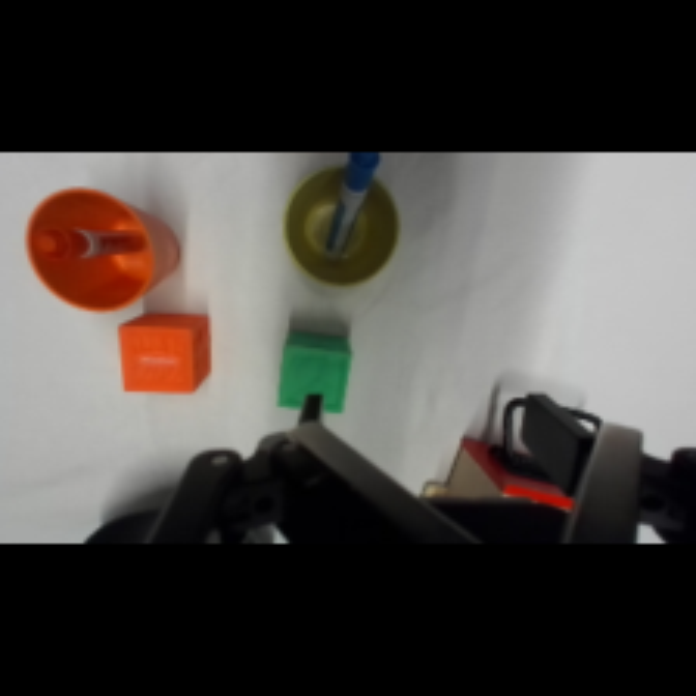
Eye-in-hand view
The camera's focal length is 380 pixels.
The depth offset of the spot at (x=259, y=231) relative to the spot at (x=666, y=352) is -6 cm.
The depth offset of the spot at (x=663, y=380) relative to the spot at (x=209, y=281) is 7 cm.
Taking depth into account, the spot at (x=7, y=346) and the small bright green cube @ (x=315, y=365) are 28 cm apart.
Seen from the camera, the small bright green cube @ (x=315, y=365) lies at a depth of 31 cm.
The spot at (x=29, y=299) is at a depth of 33 cm.
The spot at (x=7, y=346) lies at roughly 34 cm from the camera.
